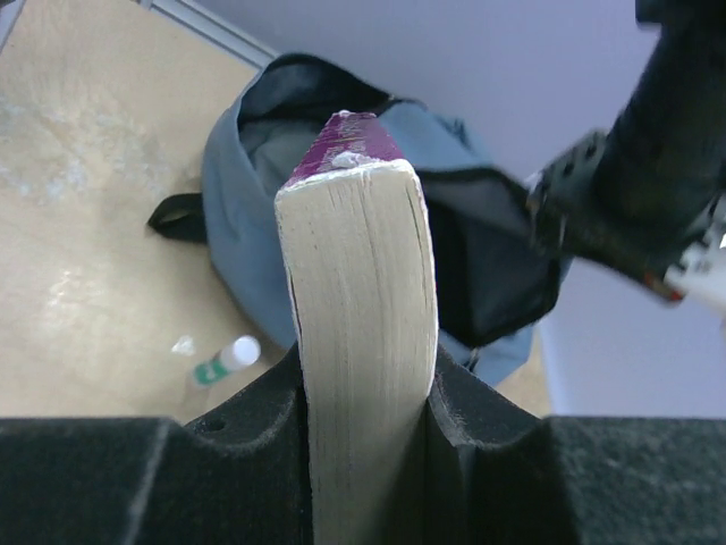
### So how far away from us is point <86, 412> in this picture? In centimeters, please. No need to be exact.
Point <86, 412> sits about 33 centimeters away.

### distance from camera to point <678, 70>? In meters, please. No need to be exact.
It's roughly 0.18 meters from the lens.

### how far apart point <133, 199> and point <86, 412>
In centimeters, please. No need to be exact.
Around 18 centimeters.

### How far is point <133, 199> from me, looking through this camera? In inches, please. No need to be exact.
16 inches from the camera.

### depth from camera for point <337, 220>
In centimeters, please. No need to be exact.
Somewhere near 8 centimeters.

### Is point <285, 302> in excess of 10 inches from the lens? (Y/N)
Y

